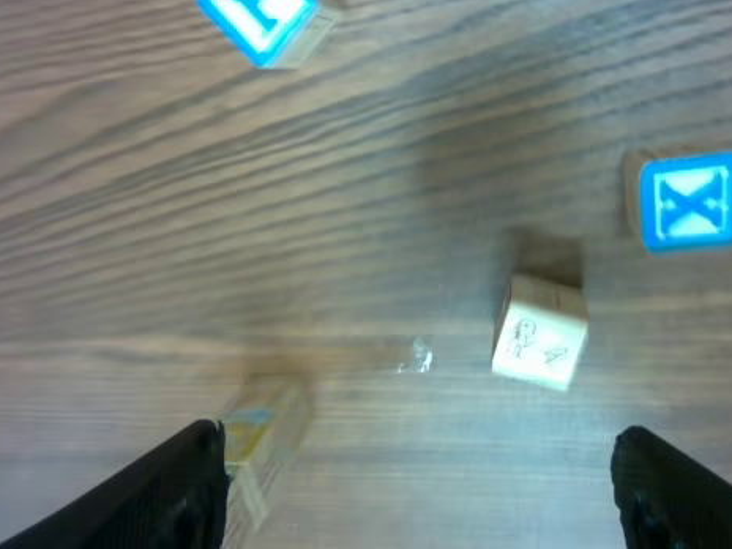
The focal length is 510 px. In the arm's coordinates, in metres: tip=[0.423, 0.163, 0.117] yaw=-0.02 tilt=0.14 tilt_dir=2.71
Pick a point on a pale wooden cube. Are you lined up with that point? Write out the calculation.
Pale wooden cube: at (541, 333)
Spot straight below the gripper: (474, 238)
Gap right in the picture ~ 0.028 m
Gap up in the picture ~ -0.025 m
Picture right, in the arm's axes = (cos(yaw), sin(yaw)) = (cos(-0.02), sin(-0.02)) = (1.000, -0.020)
Picture up, in the arm's axes = (-sin(yaw), cos(yaw)) = (0.020, 1.000)
Move = gap right * picture right + gap up * picture up = 0.028 * (1.000, -0.020) + (-0.025) * (0.020, 1.000) = (0.028, -0.026) m
Target = tip + move = (0.423, 0.163) + (0.028, -0.026) = (0.451, 0.137) m
Length of the move = sqrt(0.028**2 + (-0.026)**2) = 0.038 m
Lined up (within 0.02 m)? 0.038 >= 0.02, so no
